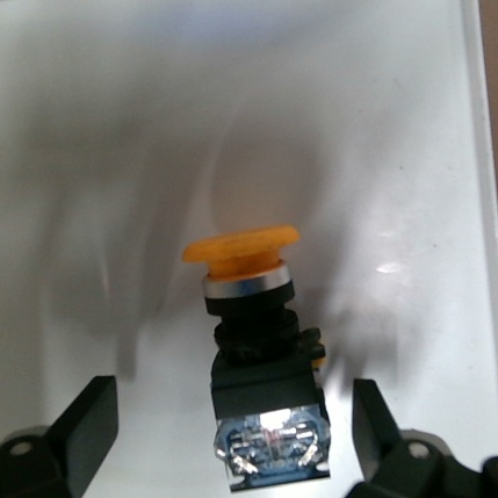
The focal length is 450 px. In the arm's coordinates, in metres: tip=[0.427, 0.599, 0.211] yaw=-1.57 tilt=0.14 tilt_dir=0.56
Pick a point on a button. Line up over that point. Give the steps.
Button: pixel (255, 356)
Where the gripper would land: (239, 394)
Error right in the picture ≈ 0.009 m
Error up in the picture ≈ 0.020 m
Picture right, in the arm's axes = (cos(yaw), sin(yaw)) = (cos(-1.57), sin(-1.57)) = (0.001, -1.000)
Picture up, in the arm's axes = (-sin(yaw), cos(yaw)) = (1.000, 0.001)
Move = error right × picture right + error up × picture up = 0.009 × (0.001, -1.000) + 0.020 × (1.000, 0.001) = (0.020, -0.009) m
Goal = tip + move = (0.427, 0.599) + (0.020, -0.009) = (0.447, 0.590) m
Length of the move = √(0.020² + (-0.009)²) = 0.022 m
Lined up to begin with (within 0.02 m)? 0.022 ≥ 0.02, so no
